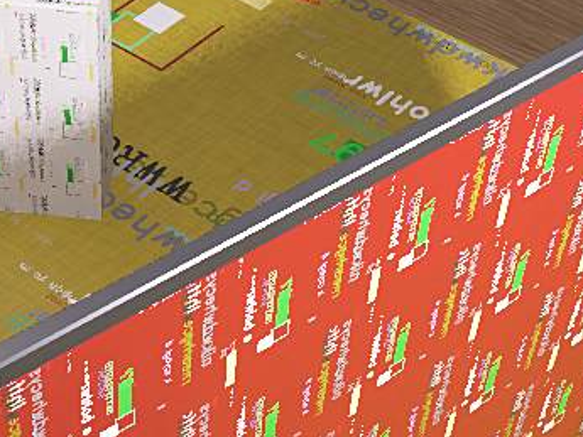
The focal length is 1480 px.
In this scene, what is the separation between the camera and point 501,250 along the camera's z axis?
56.3 centimetres

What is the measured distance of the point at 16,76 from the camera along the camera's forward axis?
1053mm

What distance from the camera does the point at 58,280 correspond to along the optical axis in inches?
43.27

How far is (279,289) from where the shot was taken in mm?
471

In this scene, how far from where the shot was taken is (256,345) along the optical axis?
482 mm

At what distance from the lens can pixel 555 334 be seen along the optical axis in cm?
64.8

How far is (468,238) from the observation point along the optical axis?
0.539 metres

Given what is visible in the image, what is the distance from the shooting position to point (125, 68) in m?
1.286
